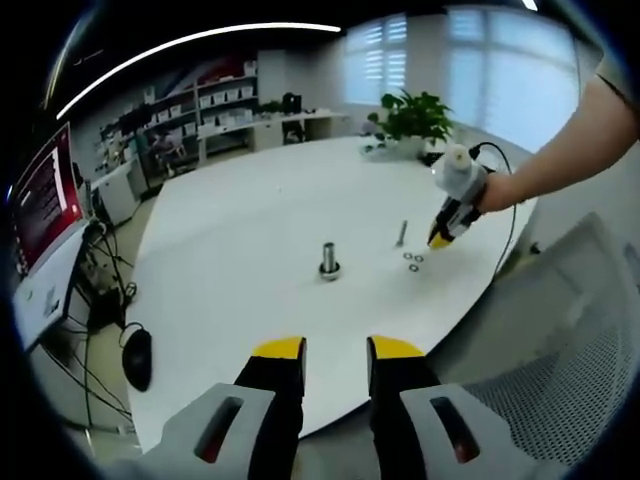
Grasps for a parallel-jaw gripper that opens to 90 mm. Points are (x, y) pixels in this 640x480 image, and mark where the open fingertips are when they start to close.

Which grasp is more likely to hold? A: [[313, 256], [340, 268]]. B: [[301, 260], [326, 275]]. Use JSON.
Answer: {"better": "A", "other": "misses"}

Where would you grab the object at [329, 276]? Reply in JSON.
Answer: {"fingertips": [[316, 251], [345, 265]]}

